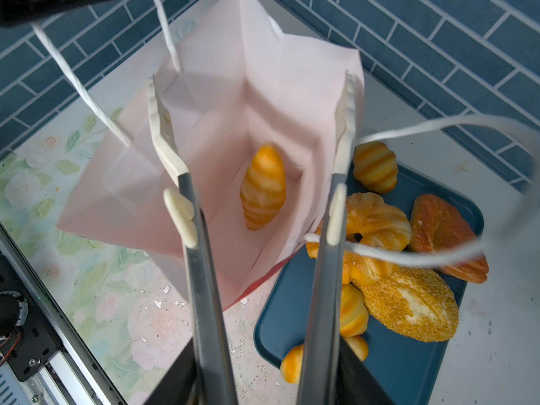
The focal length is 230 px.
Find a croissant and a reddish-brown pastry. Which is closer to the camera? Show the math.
Croissant: at (268, 184), depth: about 28.0 cm
Reddish-brown pastry: at (439, 226), depth: about 36.8 cm
Depths: 28.0 < 36.8
Closer to the camera: croissant
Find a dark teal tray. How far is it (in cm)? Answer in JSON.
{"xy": [403, 361], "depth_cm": 35.9}
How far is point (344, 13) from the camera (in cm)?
44.8
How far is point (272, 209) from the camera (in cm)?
31.5
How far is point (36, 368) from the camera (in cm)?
36.1
